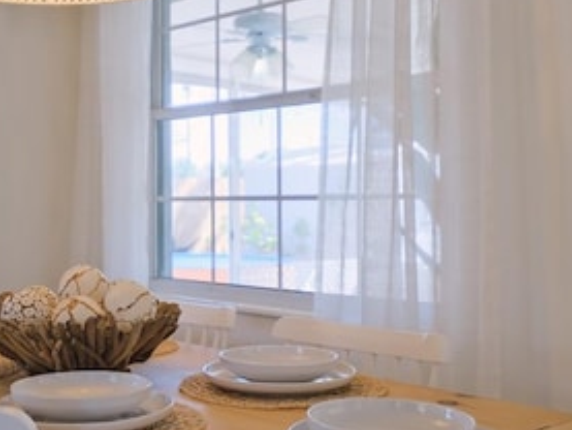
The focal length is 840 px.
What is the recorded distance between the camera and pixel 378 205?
2267mm

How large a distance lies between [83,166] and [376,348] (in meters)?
1.76

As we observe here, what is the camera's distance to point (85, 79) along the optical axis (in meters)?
3.29

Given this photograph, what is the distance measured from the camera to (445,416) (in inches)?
49.4

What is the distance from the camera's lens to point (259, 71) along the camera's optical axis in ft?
9.56

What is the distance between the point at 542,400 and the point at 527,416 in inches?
26.6

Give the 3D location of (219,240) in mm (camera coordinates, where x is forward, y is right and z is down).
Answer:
(3074, -245, 94)

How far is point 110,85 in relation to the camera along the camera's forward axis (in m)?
3.13

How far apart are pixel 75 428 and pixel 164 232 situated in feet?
6.80

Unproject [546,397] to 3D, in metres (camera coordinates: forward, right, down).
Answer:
(2.12, 0.61, 0.44)

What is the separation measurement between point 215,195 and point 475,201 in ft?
3.89

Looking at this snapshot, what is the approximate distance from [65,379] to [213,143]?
1.73 meters

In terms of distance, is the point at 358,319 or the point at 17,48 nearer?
the point at 358,319

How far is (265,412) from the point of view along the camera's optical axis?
1480 mm

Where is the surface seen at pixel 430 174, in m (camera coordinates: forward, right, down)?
(2.20, 0.36, -0.10)

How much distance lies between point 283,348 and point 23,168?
182cm

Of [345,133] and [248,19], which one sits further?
[248,19]

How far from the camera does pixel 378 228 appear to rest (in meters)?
2.27

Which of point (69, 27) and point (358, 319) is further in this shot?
point (69, 27)

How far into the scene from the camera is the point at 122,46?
311 centimetres

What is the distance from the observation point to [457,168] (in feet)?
7.06
